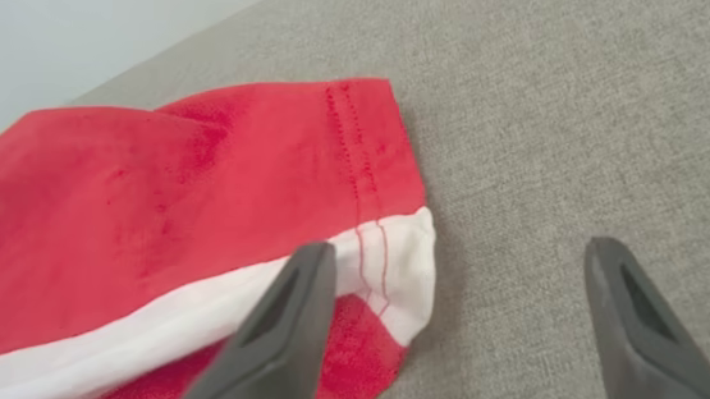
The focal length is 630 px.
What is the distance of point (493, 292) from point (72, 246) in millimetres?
121

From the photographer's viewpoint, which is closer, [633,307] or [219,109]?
[633,307]

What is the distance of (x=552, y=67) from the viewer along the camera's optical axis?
189 millimetres

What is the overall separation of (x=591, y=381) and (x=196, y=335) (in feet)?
0.30

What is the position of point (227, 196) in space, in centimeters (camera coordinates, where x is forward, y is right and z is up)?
(19.5, -3.6, 0.1)

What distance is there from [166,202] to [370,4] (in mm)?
147

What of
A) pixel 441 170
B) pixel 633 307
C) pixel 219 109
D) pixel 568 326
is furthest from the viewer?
pixel 219 109

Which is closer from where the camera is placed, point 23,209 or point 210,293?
point 210,293

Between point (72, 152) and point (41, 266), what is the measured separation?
3.7cm

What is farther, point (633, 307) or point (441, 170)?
point (441, 170)

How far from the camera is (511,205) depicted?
16.2 centimetres

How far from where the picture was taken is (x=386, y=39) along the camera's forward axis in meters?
0.26

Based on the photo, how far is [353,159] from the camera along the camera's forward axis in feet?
0.62

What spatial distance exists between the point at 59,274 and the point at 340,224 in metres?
0.08

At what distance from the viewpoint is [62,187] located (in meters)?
0.21

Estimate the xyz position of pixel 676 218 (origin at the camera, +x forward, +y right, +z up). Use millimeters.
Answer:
(132, 73, -4)

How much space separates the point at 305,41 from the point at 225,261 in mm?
163

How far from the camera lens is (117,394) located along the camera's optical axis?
0.16 m

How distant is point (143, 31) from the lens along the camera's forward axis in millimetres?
604

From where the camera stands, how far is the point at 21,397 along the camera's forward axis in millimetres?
166

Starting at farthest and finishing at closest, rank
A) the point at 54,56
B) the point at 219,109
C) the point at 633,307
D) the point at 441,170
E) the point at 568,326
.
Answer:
the point at 54,56, the point at 219,109, the point at 441,170, the point at 568,326, the point at 633,307

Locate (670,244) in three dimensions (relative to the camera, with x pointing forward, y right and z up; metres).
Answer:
(0.129, 0.070, -0.010)

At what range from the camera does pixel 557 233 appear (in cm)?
14.7
